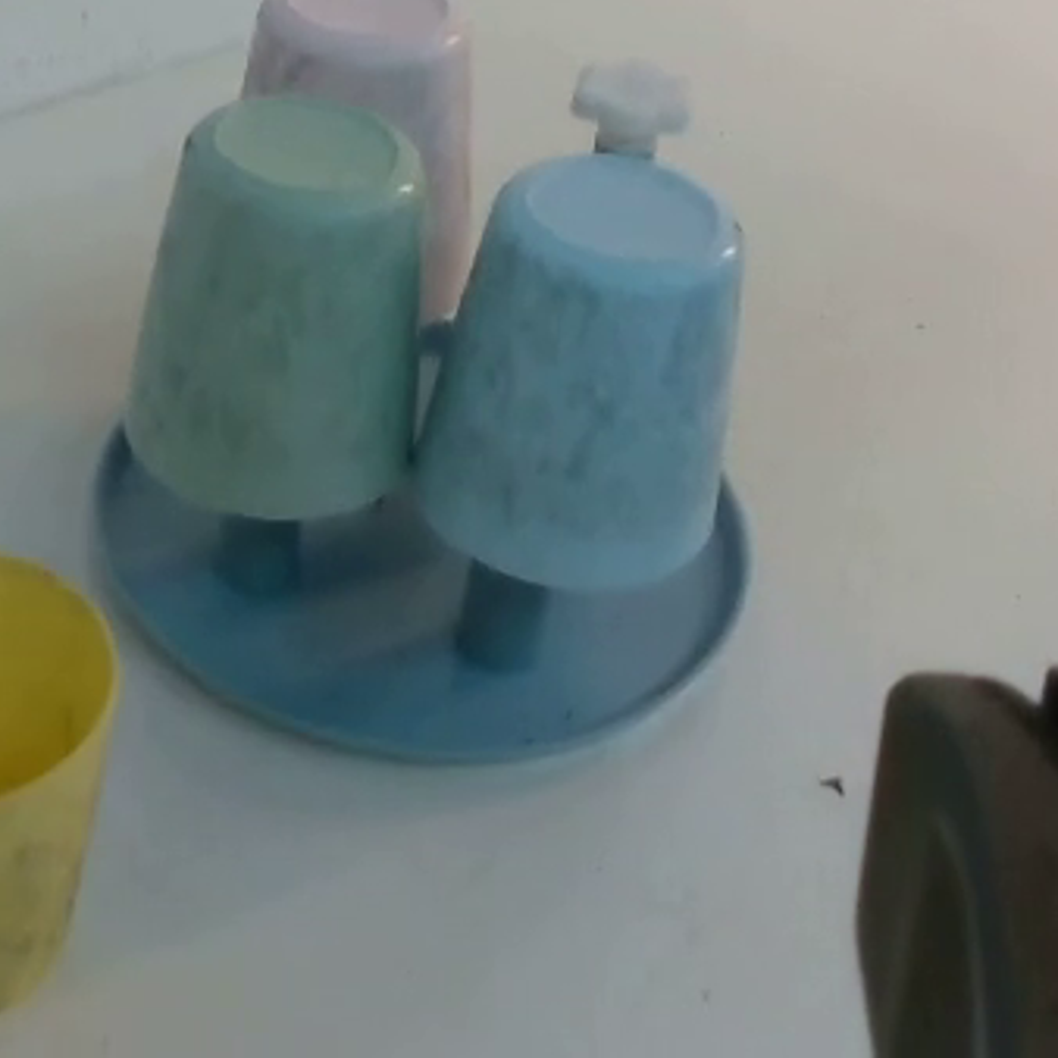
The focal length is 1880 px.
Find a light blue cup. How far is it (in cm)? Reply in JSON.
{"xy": [577, 417], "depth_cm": 42.9}
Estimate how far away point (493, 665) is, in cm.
50.1
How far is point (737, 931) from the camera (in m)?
0.442
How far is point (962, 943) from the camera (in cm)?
8.8
